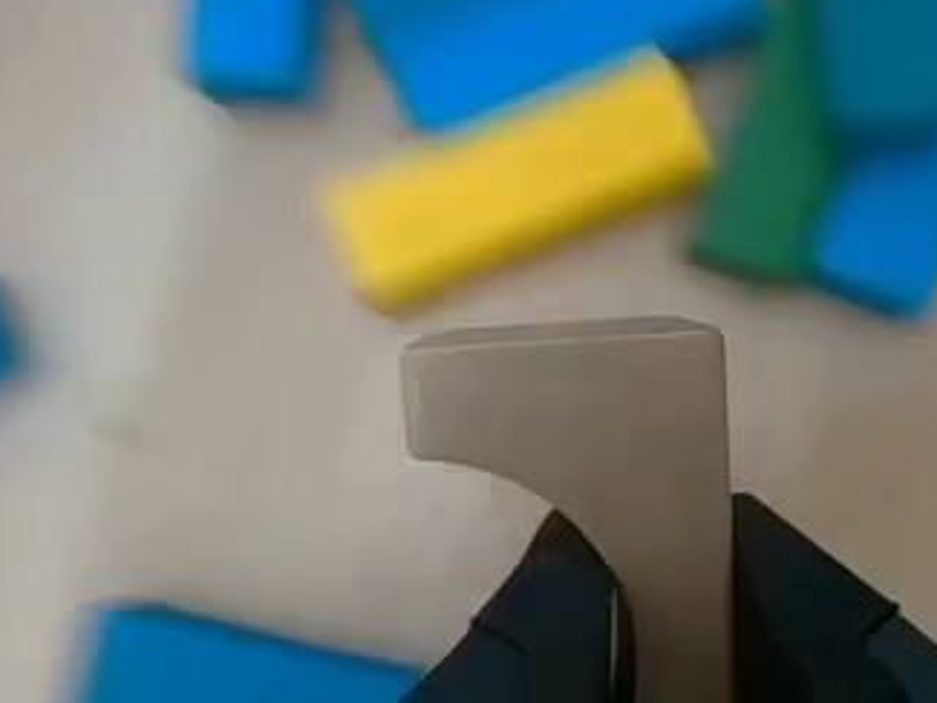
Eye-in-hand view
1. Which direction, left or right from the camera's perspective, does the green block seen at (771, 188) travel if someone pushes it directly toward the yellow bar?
left
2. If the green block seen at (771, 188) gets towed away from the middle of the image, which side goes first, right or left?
right
